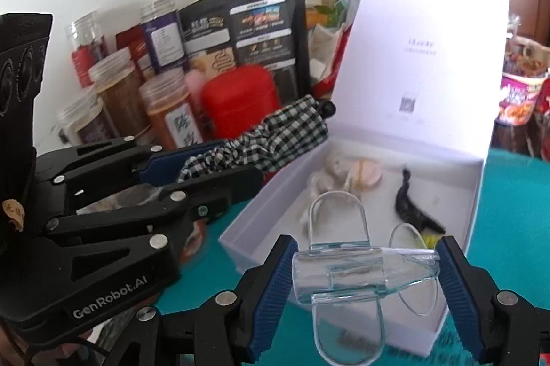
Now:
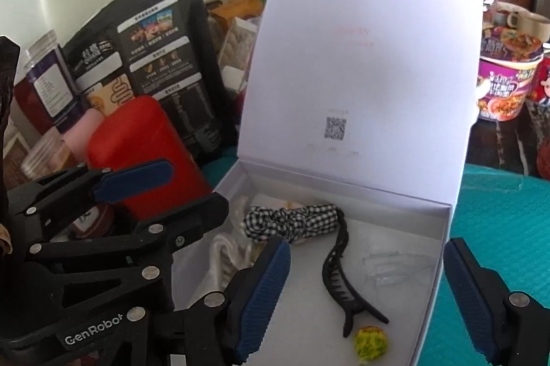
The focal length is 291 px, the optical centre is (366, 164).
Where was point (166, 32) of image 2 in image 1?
[272, 23]
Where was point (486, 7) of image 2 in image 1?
[507, 39]
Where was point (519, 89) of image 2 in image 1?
[528, 100]
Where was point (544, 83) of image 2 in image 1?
[548, 99]
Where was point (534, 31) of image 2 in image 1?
[544, 60]
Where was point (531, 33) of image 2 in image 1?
[541, 60]
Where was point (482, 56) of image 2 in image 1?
[503, 72]
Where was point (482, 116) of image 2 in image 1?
[500, 120]
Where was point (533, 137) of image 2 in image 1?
[539, 137]
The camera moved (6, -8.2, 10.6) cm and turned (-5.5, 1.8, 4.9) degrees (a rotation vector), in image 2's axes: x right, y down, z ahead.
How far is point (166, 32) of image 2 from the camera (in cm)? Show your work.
In image 1: (272, 23)
Lens distortion: too large to triangulate
Estimated depth ≈ 25.1 cm
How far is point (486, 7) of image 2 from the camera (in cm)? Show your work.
In image 1: (507, 39)
Lens distortion: too large to triangulate
Estimated depth ≈ 54.5 cm
